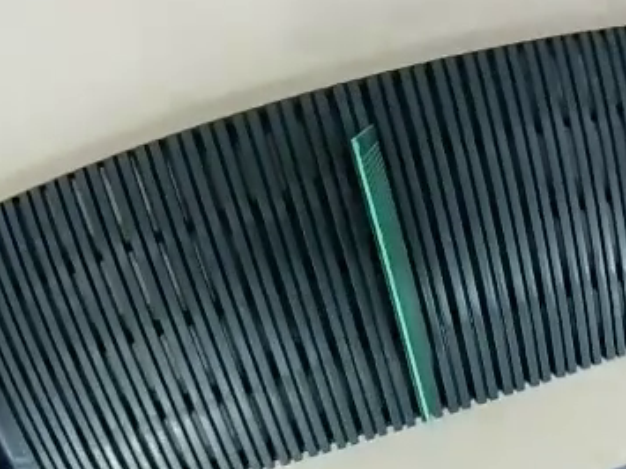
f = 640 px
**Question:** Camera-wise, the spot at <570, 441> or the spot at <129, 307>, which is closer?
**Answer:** Going with the spot at <129, 307>.

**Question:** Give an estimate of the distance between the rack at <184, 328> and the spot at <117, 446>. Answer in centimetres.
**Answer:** I get 8.0 cm.

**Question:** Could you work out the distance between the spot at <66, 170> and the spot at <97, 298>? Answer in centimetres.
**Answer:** approx 6.8 cm

